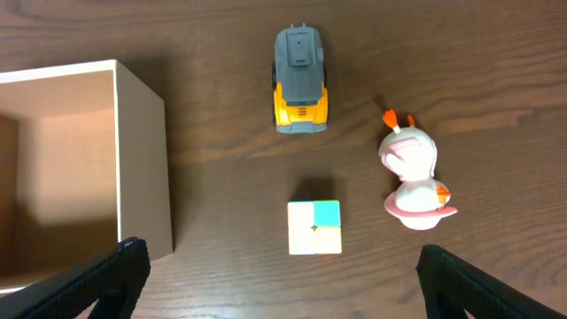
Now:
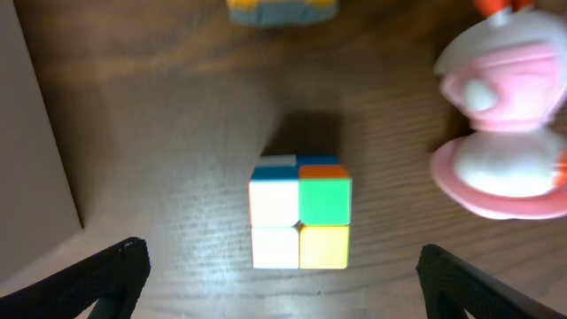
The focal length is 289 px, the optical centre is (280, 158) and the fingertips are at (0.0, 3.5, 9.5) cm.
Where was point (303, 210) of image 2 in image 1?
[316, 219]
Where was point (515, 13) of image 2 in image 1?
[404, 127]
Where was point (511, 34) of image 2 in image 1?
[403, 135]
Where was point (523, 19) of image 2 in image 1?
[407, 129]
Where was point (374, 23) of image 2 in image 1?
[345, 133]
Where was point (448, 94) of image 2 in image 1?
[383, 164]
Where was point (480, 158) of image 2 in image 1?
[403, 193]
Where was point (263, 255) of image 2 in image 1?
[295, 244]
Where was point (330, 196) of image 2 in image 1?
[329, 211]
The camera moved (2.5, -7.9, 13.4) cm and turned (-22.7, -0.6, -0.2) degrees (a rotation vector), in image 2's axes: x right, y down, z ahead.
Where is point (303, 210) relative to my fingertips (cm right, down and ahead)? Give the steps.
Match in image 1: (316, 219)
Lens distortion: small
Without the rotation = (316, 219) rotated by (22.7, 0.6, 0.2) degrees = (319, 103)
Shift in y = 103 - 210 = -107 px
Pixels from centre = 103 - 158 = -55 px
Depth = (focal length × move down - pixels from centre × move ahead) / shift = (289 × (-7.9) - (-55) × 13.4) / (-107) = (-2283.1 - (-737)) / (-107) = -1546.1 / (-107) = 14.4 cm
Right of the camera = (x - centre x) × depth / focal length = (303 - 280) × 14.4 / 289 = 1.1 cm
Down from the camera = (y - centre y) × depth / focal length = (210 - 158) × 14.4 / 289 = 2.6 cm
Offset = (right, down, depth) - fingertips = (1.1, 2.6, 14.4) - (0.0, 3.5, 9.5) = (1.1, -0.9, 4.9) cm
Between the fingers? no
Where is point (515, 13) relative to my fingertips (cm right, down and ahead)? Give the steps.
Match in image 1: (404, 127)
Lens distortion: small
Without the rotation = (404, 127) rotated by (22.7, 0.6, 0.2) degrees = (425, -1)
Shift in x = 425 - 515 = -90 px
Pixels from centre = 425 - 280 = 145 px
Depth = (focal length × move right - pixels from centre × move ahead) / shift = (289 × 2.5 - 145 × 13.4) / (-90) = (722.5 - 1943) / (-90) = -1220.5 / (-90) = 13.6 cm
Right of the camera ≈ 11.2 cm
Down from the camera ≈ -6.9 cm
Offset = (right, down, depth) - fingertips = (11.2, -6.9, 13.6) - (0.0, 3.5, 9.5) = (11.2, -10.4, 4.1) cm
Between the fingers? no
